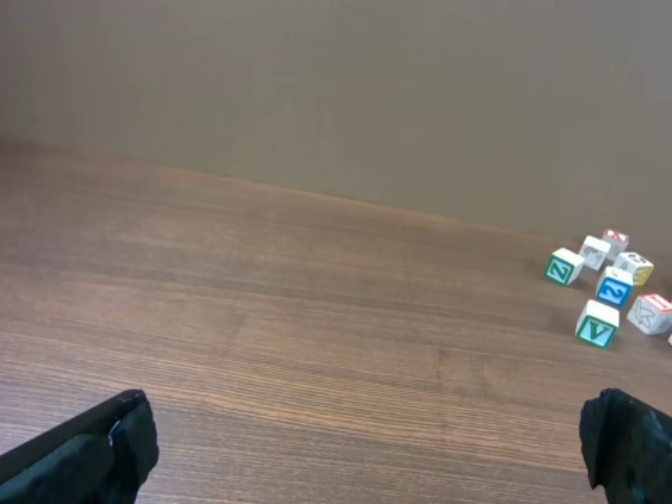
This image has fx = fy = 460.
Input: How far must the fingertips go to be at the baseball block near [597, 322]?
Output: 39.2 centimeters
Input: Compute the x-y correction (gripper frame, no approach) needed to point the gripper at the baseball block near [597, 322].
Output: right: 20.7 centimeters; down: 17.4 centimeters
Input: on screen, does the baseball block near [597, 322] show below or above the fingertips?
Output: above
